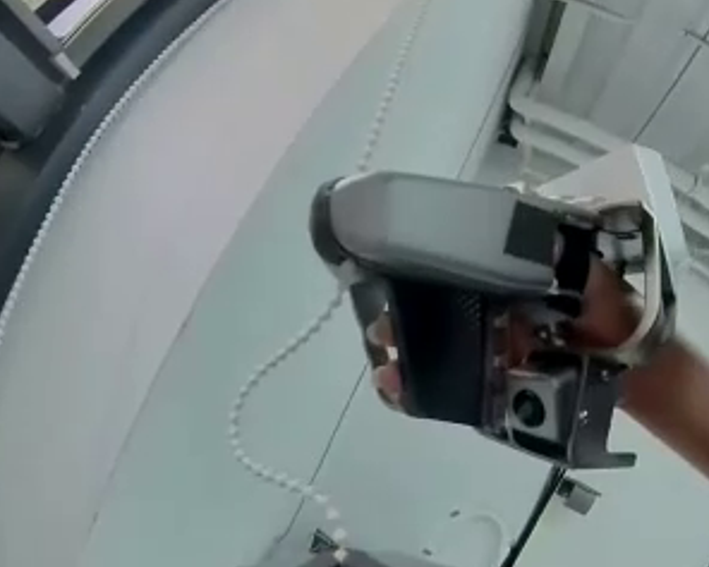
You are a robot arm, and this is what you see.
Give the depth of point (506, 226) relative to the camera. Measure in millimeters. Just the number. 112
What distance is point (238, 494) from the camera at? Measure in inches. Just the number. 18.7
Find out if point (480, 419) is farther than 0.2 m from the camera No.
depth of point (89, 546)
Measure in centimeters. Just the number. 19.2
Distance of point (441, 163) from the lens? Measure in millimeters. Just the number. 847
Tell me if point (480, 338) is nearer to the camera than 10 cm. No.
